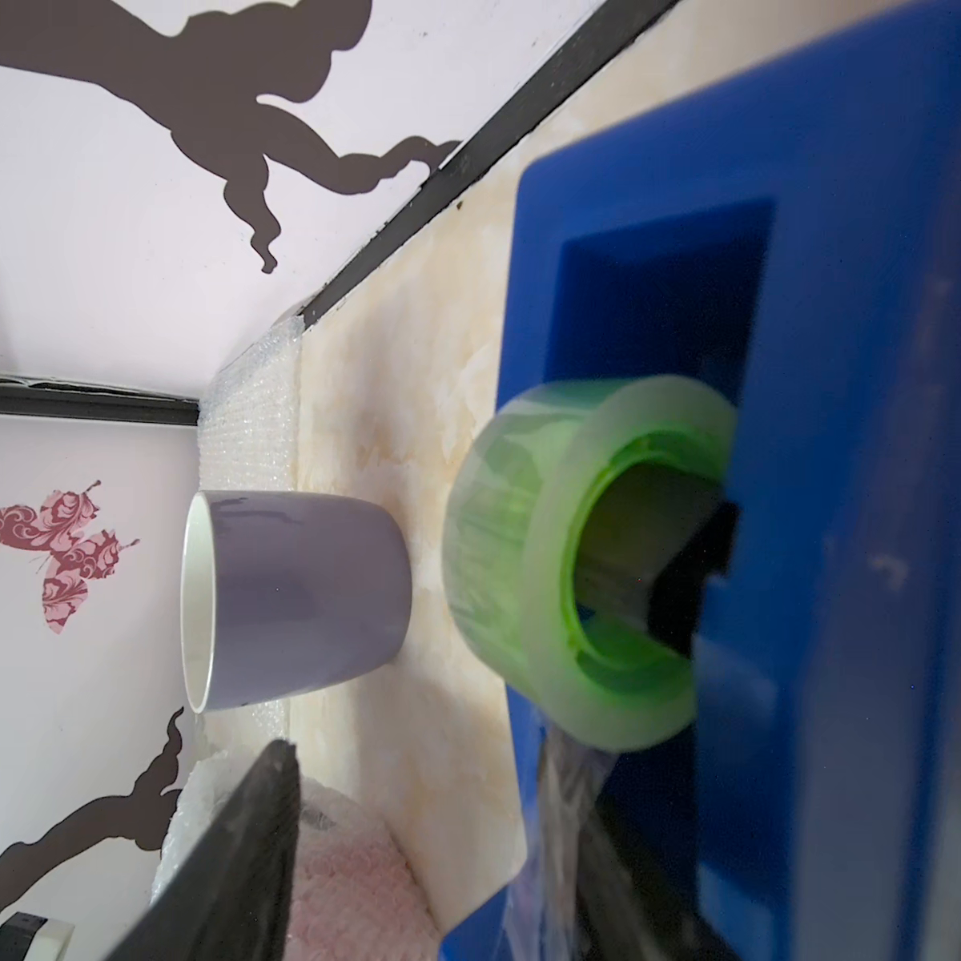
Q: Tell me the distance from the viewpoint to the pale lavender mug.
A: Approx. 0.216 m.
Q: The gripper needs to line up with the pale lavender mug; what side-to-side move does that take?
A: Left: 0.051 m.
